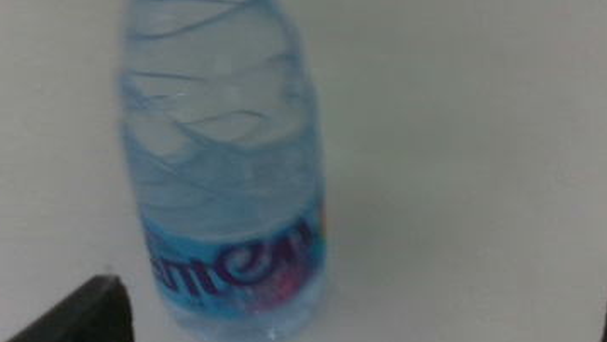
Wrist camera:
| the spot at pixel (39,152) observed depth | 0.369 meters |
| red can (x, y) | red can not visible |
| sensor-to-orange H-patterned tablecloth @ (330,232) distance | no orange H-patterned tablecloth visible |
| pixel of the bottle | (225,113) |
